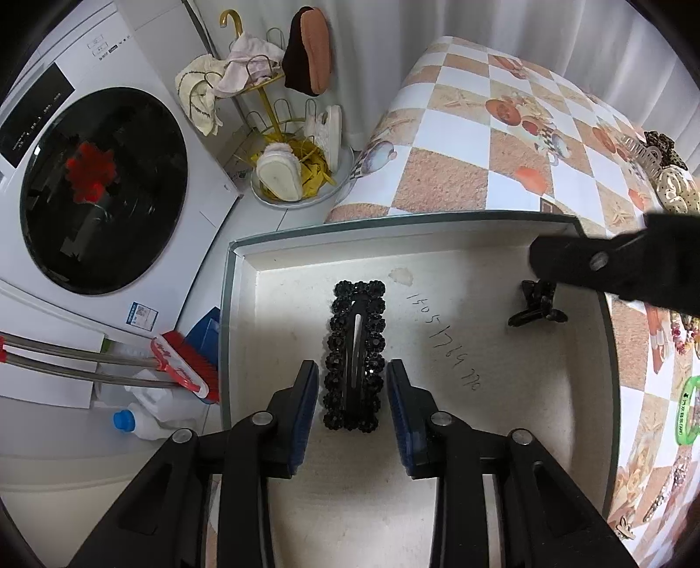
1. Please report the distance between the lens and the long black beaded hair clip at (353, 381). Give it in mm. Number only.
130
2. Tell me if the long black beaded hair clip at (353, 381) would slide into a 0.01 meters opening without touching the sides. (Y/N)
N
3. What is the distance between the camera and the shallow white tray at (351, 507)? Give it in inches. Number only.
4.6
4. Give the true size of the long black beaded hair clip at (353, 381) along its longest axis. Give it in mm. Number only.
80
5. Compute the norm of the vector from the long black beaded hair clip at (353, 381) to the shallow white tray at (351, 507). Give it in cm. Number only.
7.5
